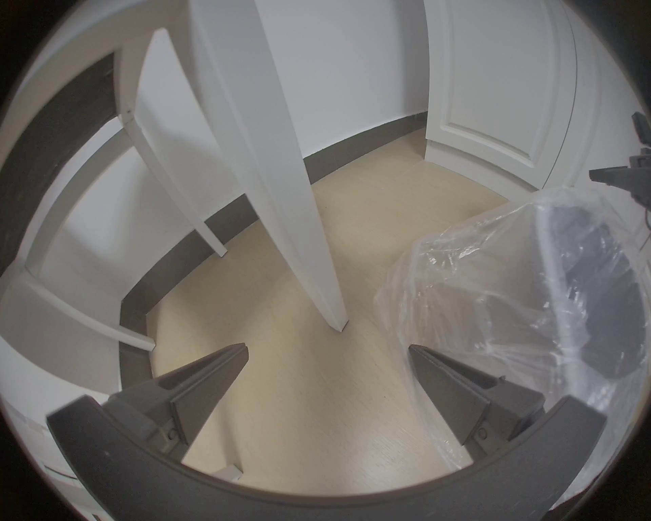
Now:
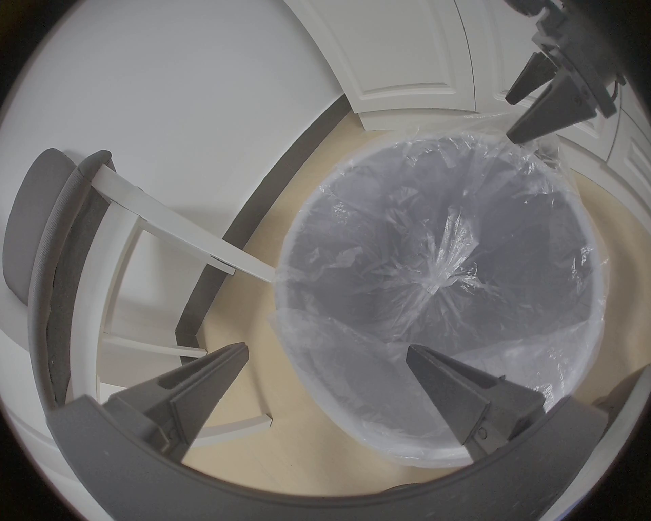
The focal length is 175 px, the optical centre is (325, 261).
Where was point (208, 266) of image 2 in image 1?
[194, 232]
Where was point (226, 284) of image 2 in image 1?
[207, 265]
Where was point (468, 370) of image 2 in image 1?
on the gripper
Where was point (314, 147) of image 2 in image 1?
[364, 151]
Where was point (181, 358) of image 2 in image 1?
[120, 344]
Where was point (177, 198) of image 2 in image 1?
[195, 127]
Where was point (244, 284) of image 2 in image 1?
[235, 275]
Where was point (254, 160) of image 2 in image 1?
[305, 132]
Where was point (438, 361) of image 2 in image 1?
on the gripper
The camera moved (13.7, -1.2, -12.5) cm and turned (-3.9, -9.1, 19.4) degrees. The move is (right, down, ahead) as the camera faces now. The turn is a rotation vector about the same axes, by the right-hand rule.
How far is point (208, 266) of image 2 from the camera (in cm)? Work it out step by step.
Match in image 1: (194, 232)
Lens distortion: too large to triangulate
Depth ≈ 56.4 cm
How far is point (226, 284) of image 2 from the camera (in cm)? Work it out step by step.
Match in image 1: (207, 265)
Lens distortion: too large to triangulate
Depth ≈ 61.0 cm
